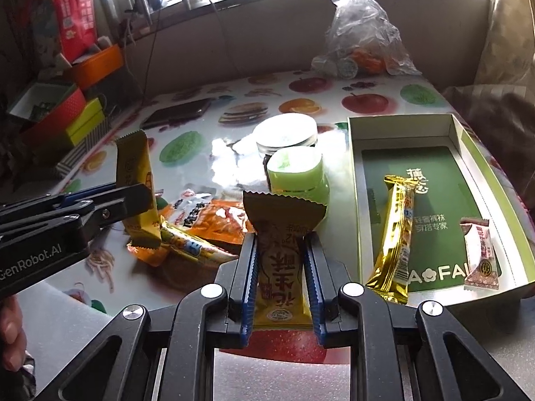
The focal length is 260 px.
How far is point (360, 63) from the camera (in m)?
0.505
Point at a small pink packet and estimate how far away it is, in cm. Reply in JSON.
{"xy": [479, 253], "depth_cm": 15.5}
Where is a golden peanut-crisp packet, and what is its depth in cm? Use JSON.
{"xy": [284, 257], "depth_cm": 11.0}
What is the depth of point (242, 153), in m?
0.373
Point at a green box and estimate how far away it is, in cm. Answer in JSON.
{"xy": [491, 176], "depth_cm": 19.5}
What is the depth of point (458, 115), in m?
0.350
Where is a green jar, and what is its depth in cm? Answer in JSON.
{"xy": [298, 176], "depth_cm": 21.4}
